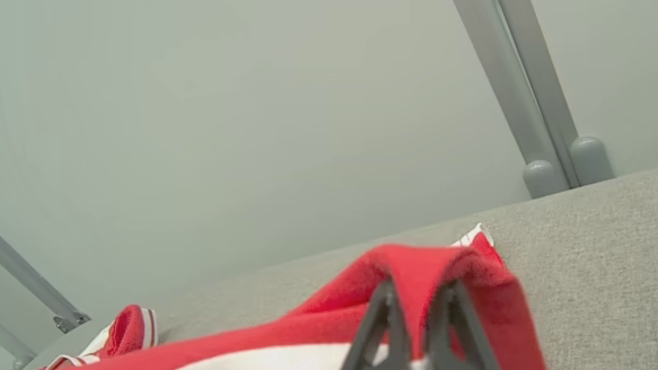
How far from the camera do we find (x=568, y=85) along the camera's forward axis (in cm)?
57.8

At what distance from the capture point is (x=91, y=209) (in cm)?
94.6

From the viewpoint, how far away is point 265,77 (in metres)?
0.70

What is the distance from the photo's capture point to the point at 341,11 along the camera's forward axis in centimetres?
62.1

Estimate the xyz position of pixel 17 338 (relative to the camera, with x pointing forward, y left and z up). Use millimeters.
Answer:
(1053, 559, -281)

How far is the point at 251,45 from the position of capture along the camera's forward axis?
682 millimetres

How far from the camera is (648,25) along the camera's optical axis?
520mm

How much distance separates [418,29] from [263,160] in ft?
0.91

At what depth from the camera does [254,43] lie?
2.229ft

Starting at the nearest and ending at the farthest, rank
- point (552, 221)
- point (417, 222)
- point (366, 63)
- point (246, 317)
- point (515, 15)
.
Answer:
1. point (552, 221)
2. point (246, 317)
3. point (515, 15)
4. point (366, 63)
5. point (417, 222)

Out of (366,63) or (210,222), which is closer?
(366,63)

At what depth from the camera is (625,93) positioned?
1.833 feet

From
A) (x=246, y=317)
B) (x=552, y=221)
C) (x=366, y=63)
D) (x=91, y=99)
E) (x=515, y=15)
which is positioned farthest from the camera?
(x=91, y=99)

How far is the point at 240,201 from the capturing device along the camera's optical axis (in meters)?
0.82

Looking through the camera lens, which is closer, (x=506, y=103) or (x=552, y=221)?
(x=552, y=221)

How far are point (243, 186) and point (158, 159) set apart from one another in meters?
0.13

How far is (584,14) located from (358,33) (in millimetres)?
233

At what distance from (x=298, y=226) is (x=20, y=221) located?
0.54m

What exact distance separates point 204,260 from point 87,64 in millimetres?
325

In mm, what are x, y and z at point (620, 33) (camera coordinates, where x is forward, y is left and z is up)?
(533, -287, 150)

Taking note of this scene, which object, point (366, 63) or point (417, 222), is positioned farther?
point (417, 222)

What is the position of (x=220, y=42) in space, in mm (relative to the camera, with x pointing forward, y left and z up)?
(696, 123, 165)

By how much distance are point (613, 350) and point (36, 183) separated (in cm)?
94.9
